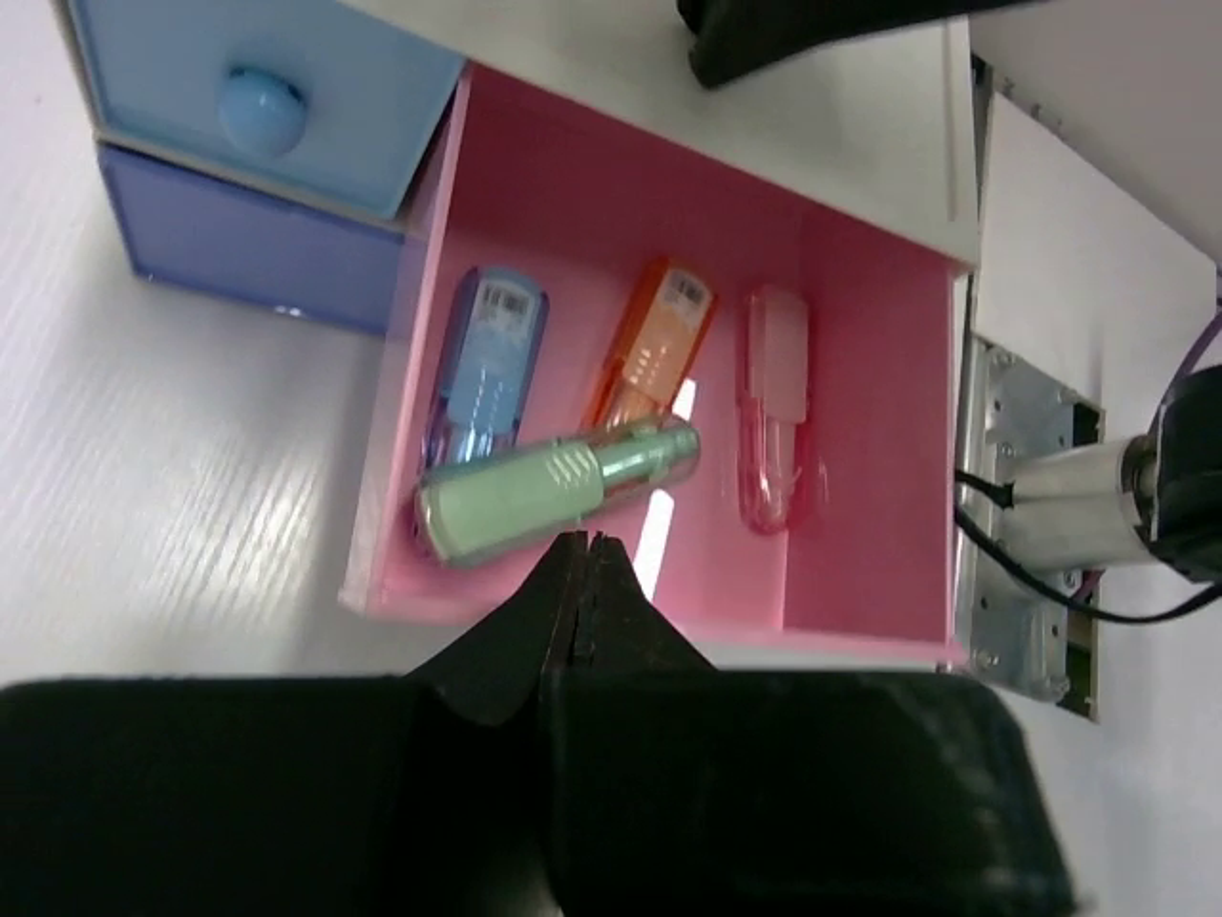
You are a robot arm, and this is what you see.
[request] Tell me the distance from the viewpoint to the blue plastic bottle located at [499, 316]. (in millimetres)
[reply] 213 millimeters
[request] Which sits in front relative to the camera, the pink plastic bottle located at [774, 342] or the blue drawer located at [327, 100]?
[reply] the blue drawer
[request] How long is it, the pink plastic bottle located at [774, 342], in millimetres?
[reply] 85 millimeters
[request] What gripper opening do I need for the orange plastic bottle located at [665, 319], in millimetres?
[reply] 25 millimeters
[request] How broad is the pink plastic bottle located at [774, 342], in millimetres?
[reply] 24 millimeters
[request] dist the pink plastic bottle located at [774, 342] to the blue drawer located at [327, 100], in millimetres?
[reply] 155 millimeters
